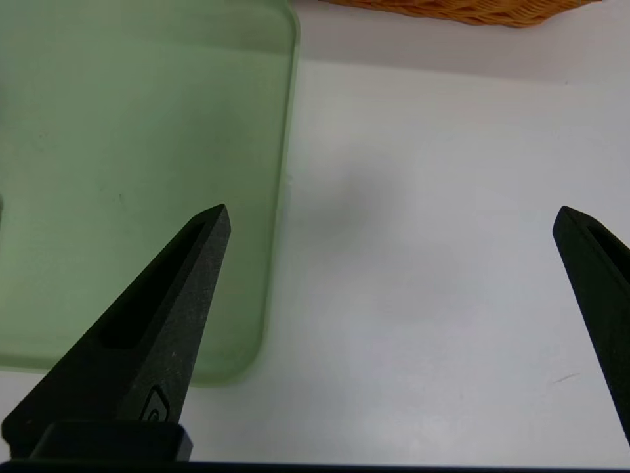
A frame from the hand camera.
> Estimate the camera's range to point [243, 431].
I'd estimate 10.8 inches.
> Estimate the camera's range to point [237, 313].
I'd estimate 11.1 inches.
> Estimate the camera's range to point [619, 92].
I'd estimate 11.5 inches.
